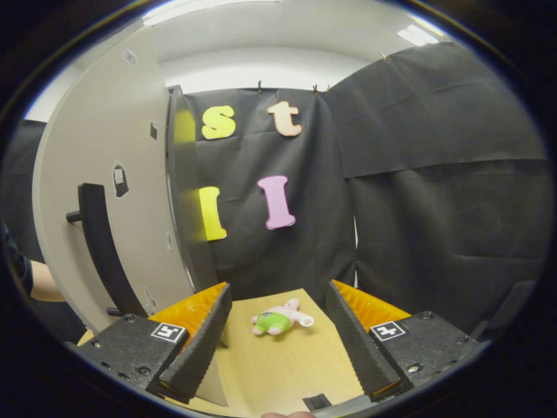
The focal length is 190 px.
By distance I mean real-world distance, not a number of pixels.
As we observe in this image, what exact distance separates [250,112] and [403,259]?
1.183 metres

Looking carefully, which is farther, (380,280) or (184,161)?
(380,280)

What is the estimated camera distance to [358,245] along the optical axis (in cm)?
93.8

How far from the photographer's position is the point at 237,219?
0.910 m

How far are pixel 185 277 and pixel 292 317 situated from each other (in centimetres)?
37.2

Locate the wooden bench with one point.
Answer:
(287, 366)

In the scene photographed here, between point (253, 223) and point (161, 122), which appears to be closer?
point (161, 122)

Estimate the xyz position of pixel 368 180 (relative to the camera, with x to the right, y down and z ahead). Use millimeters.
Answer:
(444, -160, 835)

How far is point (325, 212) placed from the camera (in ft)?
3.166

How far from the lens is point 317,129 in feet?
3.278

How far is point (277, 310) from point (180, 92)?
0.846 meters

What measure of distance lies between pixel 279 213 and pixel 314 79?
3.624ft

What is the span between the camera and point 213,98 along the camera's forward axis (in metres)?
0.875

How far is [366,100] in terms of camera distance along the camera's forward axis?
709 mm

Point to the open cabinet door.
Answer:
(118, 191)

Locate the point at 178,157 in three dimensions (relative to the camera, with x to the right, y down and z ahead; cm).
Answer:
(-25.7, -15.4, 41.2)

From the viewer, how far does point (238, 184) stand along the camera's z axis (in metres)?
0.926

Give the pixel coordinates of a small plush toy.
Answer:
(280,317)

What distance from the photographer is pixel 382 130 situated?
2.264ft

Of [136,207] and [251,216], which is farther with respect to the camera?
[251,216]
